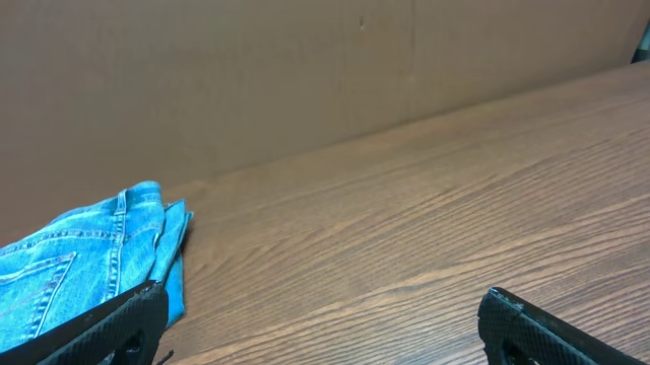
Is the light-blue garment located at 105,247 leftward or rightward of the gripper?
left
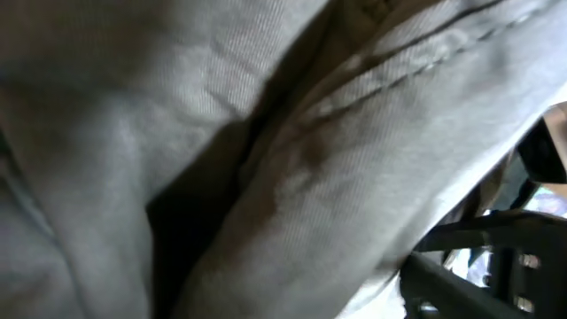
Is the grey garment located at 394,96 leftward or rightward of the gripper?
right
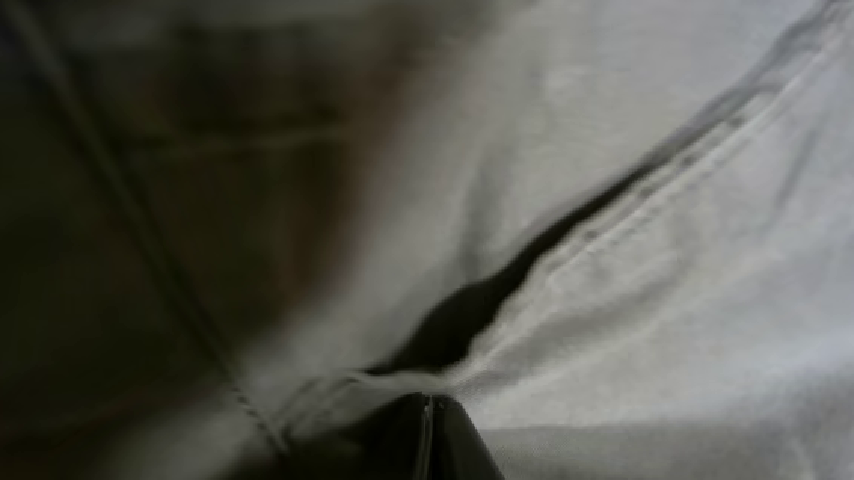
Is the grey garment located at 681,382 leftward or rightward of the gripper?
right
